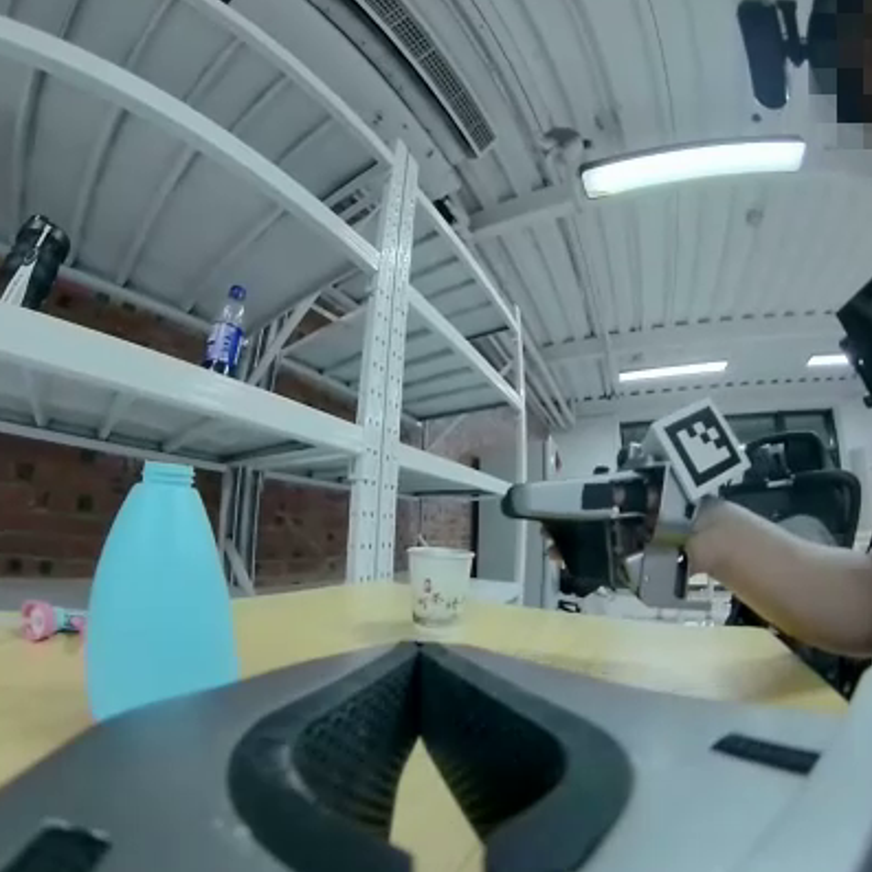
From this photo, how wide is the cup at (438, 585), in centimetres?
about 6cm
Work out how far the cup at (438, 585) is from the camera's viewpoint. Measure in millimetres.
about 342mm
